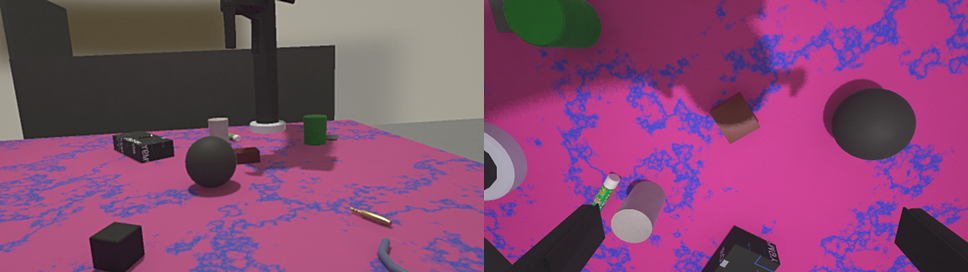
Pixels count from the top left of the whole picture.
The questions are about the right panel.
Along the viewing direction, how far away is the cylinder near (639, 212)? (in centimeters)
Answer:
22.8 cm.
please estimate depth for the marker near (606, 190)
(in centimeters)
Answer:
26.6 cm.
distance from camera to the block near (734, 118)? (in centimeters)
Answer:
23.4 cm.
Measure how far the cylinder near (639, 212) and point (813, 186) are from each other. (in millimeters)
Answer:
196 mm.
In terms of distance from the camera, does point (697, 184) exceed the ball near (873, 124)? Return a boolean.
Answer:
True
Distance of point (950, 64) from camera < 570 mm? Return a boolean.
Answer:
True
